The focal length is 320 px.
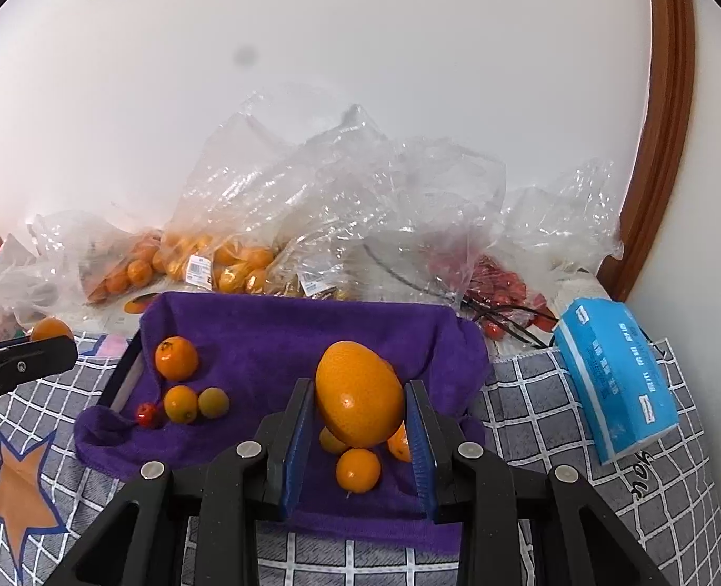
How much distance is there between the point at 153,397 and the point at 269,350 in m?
0.129

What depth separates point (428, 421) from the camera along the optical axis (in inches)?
3.50

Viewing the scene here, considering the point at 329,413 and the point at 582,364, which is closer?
the point at 329,413

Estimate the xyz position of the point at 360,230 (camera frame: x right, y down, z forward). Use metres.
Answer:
(0.000, -0.060, 0.310)

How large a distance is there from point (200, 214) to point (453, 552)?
0.430 m

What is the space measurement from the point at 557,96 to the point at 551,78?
2.6 cm

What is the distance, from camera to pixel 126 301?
0.368 meters

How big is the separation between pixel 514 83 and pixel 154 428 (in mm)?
547

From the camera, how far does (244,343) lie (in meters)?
0.313

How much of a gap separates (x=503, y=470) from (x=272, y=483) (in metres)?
0.057

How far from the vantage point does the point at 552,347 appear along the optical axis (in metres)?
0.296

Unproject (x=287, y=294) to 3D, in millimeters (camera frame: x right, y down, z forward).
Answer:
(-81, 1, 351)

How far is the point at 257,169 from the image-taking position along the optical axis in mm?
344

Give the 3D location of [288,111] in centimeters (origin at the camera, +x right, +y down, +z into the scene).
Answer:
(-8.9, -22.6, 35.2)

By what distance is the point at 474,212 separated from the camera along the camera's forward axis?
25.5 centimetres

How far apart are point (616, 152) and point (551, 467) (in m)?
0.447

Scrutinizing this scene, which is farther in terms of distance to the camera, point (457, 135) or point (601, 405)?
point (457, 135)

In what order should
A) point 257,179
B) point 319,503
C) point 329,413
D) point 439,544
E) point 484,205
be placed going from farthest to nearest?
1. point 257,179
2. point 484,205
3. point 319,503
4. point 439,544
5. point 329,413

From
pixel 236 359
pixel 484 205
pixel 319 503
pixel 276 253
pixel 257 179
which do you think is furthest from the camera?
pixel 276 253

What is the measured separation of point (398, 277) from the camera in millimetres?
333

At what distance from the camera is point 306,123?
1.187 feet

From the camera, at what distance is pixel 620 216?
0.403m
